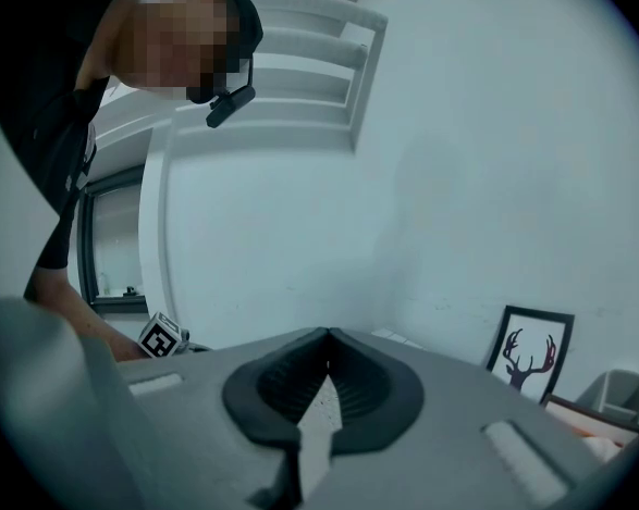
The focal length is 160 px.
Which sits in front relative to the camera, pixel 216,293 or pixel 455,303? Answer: pixel 455,303
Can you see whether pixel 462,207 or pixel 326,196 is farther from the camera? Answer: pixel 326,196
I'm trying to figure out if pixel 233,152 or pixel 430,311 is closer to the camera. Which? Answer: pixel 430,311
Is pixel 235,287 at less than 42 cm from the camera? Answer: no
